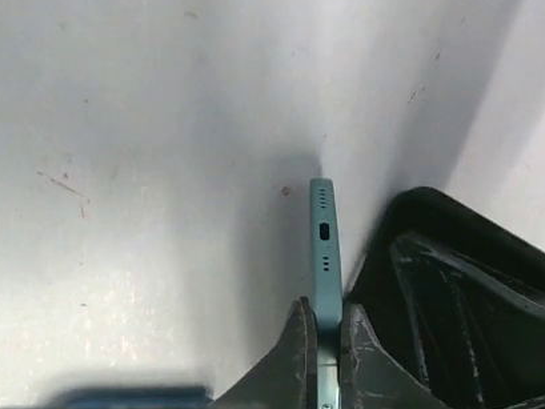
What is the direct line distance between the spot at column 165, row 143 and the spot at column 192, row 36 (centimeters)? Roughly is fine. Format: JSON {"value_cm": 3}
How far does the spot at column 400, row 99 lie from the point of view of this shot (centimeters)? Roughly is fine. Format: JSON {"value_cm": 19}
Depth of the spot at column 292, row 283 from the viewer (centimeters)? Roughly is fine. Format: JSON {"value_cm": 21}
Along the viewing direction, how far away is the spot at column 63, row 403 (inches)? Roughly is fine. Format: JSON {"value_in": 7}
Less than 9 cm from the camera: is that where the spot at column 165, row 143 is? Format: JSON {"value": false}
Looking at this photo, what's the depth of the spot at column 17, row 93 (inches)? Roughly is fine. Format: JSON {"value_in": 5}
